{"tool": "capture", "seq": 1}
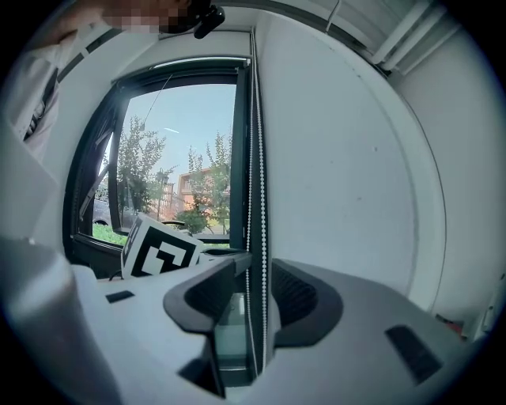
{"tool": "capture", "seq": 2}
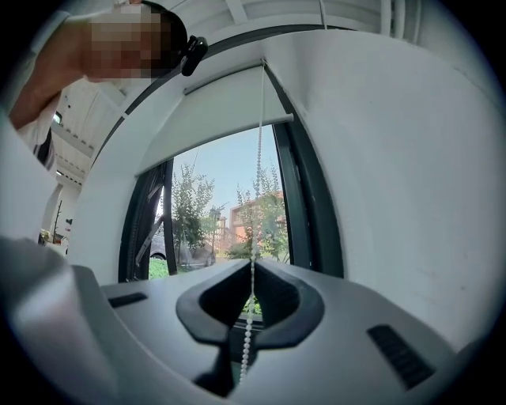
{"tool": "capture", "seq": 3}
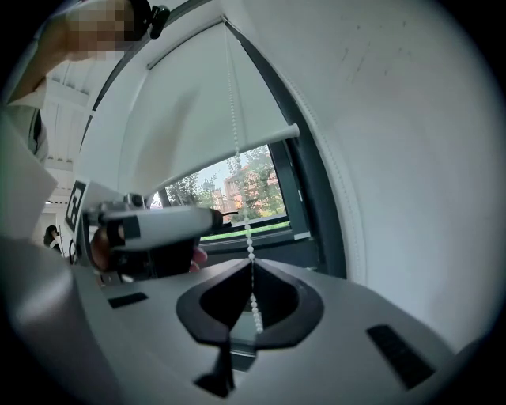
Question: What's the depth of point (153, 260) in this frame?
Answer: 4.1 in

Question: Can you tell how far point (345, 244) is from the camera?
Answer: 6.4 in

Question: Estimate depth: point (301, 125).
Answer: 7.7 in

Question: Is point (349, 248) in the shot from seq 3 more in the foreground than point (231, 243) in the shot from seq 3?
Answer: yes

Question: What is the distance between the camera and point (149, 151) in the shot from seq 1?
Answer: 18.2 in

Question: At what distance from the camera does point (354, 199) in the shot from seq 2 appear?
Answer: 4.9 in

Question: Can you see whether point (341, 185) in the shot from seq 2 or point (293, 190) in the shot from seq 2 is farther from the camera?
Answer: point (293, 190) in the shot from seq 2

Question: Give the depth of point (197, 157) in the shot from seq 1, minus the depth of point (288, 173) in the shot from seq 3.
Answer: 9.8 in

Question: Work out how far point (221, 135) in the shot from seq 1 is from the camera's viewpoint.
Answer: 19.2 in

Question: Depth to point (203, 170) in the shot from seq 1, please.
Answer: 19.4 in

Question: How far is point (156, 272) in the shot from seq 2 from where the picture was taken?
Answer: 29.0 in

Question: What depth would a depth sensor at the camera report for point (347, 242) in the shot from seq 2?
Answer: 5.7 in

